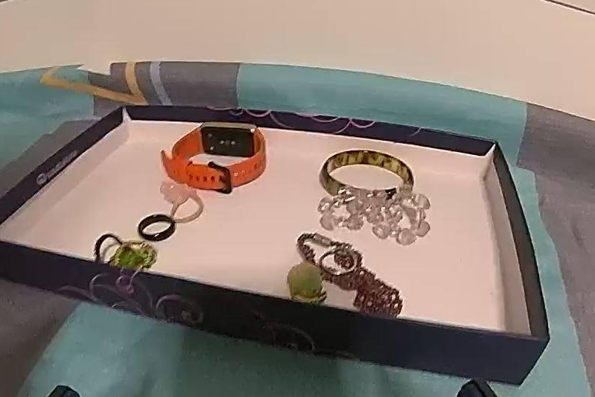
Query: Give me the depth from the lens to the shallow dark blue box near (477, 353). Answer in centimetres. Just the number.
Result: 16.5
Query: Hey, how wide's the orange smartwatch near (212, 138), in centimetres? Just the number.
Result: 7.0
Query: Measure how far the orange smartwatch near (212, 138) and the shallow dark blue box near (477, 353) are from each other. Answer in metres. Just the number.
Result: 0.239
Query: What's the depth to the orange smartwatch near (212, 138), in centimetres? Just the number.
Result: 32.5
